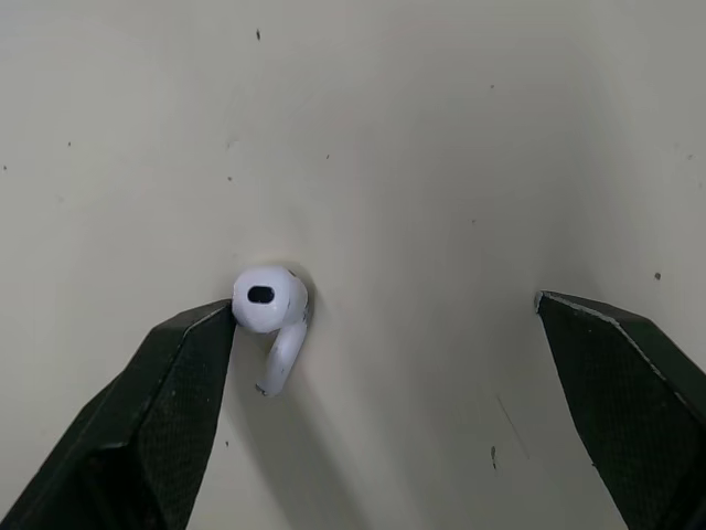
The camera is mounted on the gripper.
Q1. Would you say the point at (202, 470) sits under 100 millimetres away from the camera?
A1. Yep

Q2. Calculate the distance from the loose earbud at (270, 300) to the point at (277, 136). Answer in a sentence.
A2. Taking depth into account, the loose earbud at (270, 300) and the point at (277, 136) are 39 millimetres apart.

Q3. Does the point at (479, 513) lie beyond 200 millimetres of the camera?
A3. Nope

Q4. The point at (617, 275) further away than the point at (619, 348)?
A4. Yep

Q5. From where this photo was taken, how far away is the loose earbud at (270, 300)? Answer in a sentence.
A5. The loose earbud at (270, 300) lies at roughly 90 millimetres from the camera.

Q6. How far do you reckon the point at (202, 470) is from the point at (311, 85)? Answer in a sentence.
A6. From the point at (202, 470) to the point at (311, 85) it is 84 millimetres.

Q7. Say whether the point at (215, 263) is located less than 300 millimetres from the camera that shot this.
A7. Yep

Q8. I'd like the distance from the camera to the point at (311, 85). Answer in a sentence.
A8. Looking through the camera, the point at (311, 85) is about 100 millimetres away.

